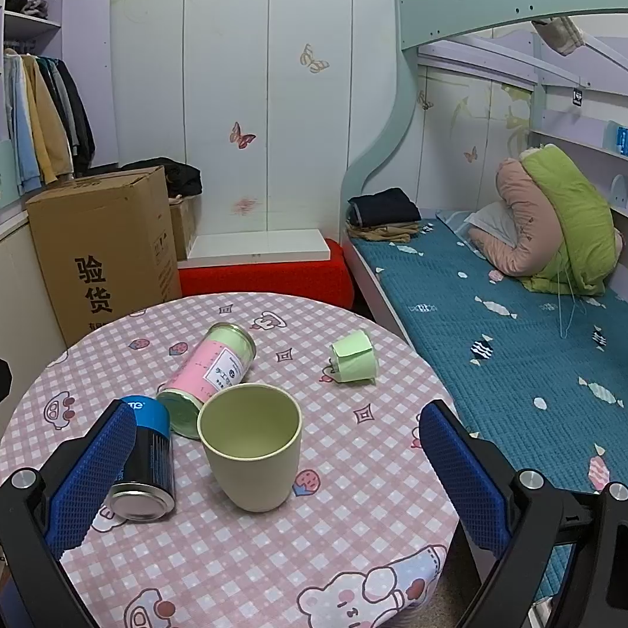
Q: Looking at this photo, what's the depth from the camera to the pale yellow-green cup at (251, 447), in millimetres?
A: 319 mm
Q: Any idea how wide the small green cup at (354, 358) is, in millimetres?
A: 53 mm
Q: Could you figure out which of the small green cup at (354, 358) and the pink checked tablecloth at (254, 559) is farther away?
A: the small green cup
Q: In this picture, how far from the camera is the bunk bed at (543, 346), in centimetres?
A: 90.5 cm
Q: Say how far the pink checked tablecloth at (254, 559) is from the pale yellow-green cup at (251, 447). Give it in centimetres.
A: 10.8 cm
